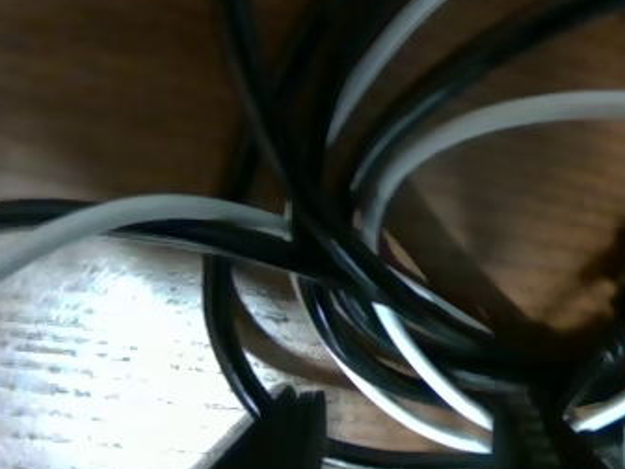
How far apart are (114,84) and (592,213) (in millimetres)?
88

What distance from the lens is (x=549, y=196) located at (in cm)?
11.0

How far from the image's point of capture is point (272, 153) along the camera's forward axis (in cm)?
8.7

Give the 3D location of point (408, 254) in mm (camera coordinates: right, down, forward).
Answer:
(18, 4, 111)

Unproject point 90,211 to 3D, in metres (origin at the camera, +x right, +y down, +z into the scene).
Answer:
(-0.031, -0.003, 0.091)

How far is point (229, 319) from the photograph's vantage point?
4.29 inches

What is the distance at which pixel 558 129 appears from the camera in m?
0.104

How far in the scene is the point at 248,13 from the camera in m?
0.087

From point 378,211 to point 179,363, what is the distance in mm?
46

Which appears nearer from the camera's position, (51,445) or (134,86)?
(134,86)

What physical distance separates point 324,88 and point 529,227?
1.92 inches

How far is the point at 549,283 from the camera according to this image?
11.8 centimetres

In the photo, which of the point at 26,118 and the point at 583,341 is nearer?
the point at 26,118

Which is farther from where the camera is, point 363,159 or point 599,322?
point 599,322

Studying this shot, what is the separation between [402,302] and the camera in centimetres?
9.5

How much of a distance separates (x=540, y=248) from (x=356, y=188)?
43mm

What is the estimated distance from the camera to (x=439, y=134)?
0.095 m

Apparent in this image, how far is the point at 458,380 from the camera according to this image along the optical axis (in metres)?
0.111

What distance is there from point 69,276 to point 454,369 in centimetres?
6.7

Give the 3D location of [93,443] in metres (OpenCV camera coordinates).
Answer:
(-0.039, 0.038, 0.119)
